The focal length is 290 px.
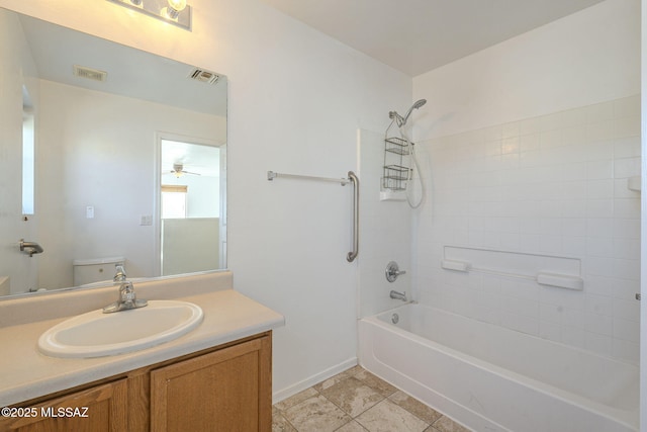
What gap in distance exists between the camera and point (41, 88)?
3.84 feet

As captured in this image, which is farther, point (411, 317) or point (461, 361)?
point (411, 317)

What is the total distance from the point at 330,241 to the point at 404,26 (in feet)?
5.15

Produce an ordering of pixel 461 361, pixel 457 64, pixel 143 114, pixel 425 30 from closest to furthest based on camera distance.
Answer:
pixel 143 114 → pixel 461 361 → pixel 425 30 → pixel 457 64

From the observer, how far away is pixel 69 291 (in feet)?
3.93

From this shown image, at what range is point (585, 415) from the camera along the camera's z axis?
49.3 inches

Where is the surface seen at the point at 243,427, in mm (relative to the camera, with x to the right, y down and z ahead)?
(-303, 796, 1085)

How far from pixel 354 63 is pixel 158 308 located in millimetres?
2106

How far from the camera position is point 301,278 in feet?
6.42

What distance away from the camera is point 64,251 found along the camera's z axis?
1.21 m

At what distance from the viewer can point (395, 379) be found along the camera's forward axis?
2.00 meters

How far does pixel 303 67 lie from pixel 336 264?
55.3 inches

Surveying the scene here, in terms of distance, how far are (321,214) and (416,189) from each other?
1140 mm

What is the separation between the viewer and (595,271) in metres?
1.76

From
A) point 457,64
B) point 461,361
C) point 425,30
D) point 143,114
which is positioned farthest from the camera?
point 457,64

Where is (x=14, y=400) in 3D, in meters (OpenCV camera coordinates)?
(-0.73, 0.44, 0.68)

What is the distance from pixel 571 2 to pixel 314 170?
185 centimetres

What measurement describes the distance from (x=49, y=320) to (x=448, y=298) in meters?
2.55

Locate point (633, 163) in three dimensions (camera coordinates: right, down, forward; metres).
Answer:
(1.75, -0.30, 1.63)

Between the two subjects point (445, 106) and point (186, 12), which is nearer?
point (186, 12)

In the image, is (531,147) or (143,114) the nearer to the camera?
(143,114)

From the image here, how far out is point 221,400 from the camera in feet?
3.40

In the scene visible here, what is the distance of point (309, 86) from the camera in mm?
1990
